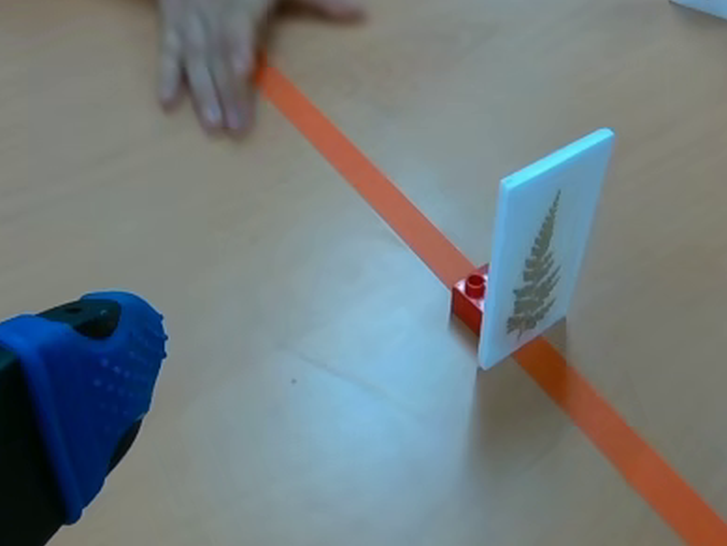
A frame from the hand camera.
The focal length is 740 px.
Prompt: how far apart pixel (712, 180) and the card located at (546, 249)
Response: 18.3 cm

Prompt: What's the camera depth reading for the card located at (546, 249)?
Response: 29.9 cm

Prompt: Estimate how far from the lens pixel (219, 176) is.
Response: 41.9 cm

Prompt: Quick one: depth of pixel (314, 68)?
Response: 47.9 cm

Prompt: Distance of pixel (83, 378) from the lens?
Response: 9.1 cm

Prompt: How far apart, point to point, are pixel (8, 75) and pixel (150, 414)?
Response: 26.9 cm

